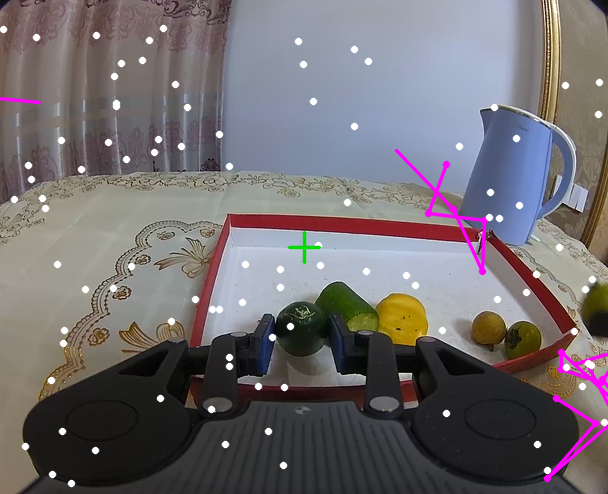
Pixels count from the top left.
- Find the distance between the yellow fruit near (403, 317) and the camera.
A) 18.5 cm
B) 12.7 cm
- A) 18.5 cm
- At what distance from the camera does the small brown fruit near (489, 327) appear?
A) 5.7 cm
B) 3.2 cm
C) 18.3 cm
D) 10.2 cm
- C) 18.3 cm
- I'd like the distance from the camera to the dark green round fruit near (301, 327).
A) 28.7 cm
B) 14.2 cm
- B) 14.2 cm
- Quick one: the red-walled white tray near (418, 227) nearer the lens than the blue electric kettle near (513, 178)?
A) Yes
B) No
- A) Yes
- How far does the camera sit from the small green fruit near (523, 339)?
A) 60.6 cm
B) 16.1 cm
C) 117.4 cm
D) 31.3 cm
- B) 16.1 cm
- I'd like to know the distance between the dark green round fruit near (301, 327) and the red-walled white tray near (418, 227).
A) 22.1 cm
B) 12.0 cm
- A) 22.1 cm
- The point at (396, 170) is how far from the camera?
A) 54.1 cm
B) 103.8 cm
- B) 103.8 cm
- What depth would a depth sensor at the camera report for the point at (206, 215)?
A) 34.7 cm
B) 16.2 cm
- A) 34.7 cm
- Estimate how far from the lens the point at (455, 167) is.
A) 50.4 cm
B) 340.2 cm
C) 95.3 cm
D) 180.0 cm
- C) 95.3 cm
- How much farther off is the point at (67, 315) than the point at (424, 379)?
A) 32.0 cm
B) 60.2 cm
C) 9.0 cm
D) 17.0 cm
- C) 9.0 cm
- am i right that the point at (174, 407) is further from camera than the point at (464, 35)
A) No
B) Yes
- A) No
